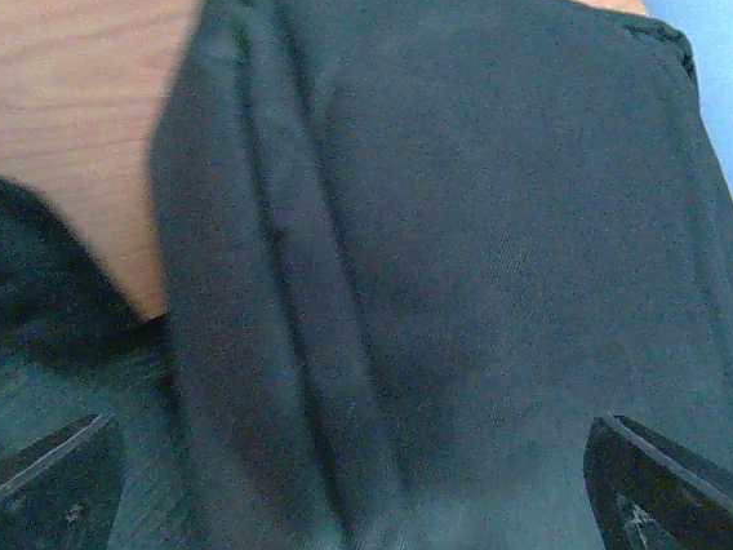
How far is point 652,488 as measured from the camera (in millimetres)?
82

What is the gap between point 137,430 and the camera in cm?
15.1

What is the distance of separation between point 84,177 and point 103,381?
0.251 ft

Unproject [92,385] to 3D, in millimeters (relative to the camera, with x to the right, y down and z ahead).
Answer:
(-83, 33, 149)

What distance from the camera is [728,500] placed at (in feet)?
0.22

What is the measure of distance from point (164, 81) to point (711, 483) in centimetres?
21.2

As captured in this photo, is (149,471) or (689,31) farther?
(689,31)

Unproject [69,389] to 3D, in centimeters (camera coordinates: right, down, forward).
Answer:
(-8.8, 3.4, 14.6)

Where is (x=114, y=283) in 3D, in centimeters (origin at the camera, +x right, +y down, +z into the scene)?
(-8.4, 0.3, 16.4)

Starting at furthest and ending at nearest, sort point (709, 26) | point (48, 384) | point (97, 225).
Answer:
point (709, 26) > point (97, 225) > point (48, 384)

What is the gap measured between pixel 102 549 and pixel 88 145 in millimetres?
144

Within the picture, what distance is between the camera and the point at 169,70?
202mm

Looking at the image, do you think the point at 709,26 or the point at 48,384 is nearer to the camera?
the point at 48,384

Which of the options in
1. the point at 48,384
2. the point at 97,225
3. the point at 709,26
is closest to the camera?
the point at 48,384

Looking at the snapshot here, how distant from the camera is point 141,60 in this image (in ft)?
0.65

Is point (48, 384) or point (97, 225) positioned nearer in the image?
point (48, 384)

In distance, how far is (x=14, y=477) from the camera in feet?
0.23

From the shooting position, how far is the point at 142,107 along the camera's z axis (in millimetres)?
194

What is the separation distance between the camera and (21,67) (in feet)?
0.58

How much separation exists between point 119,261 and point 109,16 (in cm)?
10.2

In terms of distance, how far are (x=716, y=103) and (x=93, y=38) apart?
1.737 feet

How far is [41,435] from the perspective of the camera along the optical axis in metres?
0.14

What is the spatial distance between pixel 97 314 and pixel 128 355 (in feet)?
0.05
